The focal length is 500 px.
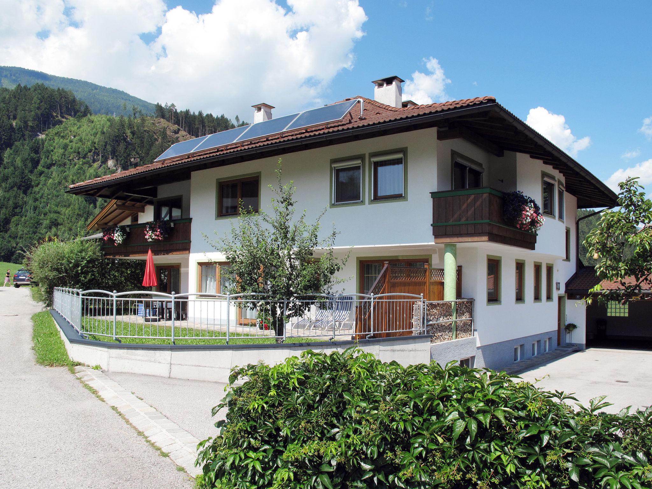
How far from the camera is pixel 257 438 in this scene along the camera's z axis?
13.0 ft

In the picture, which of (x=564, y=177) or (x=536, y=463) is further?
(x=564, y=177)

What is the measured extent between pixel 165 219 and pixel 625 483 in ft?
65.7

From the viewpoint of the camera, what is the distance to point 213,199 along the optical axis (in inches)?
687

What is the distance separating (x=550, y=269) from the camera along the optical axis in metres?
20.2

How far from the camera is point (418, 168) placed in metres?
12.7

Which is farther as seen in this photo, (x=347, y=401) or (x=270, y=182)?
(x=270, y=182)

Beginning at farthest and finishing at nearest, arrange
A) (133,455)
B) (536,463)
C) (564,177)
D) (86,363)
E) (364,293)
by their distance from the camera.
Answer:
(564,177)
(364,293)
(86,363)
(133,455)
(536,463)

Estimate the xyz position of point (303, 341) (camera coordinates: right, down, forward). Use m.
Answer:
(-0.48, 2.05, 10.50)

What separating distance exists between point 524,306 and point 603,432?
577 inches

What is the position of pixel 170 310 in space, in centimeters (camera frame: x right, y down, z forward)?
(-322, 137, 1027)

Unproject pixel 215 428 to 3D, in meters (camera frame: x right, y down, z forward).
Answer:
(-1.48, 2.46, 6.63)

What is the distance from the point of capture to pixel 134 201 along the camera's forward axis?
22.8 metres

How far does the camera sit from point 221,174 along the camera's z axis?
17.3 metres

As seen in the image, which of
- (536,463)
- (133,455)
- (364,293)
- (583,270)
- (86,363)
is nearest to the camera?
(536,463)

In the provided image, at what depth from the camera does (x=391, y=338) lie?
1113 cm

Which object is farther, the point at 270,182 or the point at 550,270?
the point at 550,270

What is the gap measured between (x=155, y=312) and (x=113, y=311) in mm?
998

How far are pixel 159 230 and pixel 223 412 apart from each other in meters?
12.5

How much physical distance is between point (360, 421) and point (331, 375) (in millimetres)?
566

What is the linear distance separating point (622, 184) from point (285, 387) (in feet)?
12.7

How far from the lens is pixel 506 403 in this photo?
3.34m

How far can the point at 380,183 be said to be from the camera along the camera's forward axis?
13.6 meters
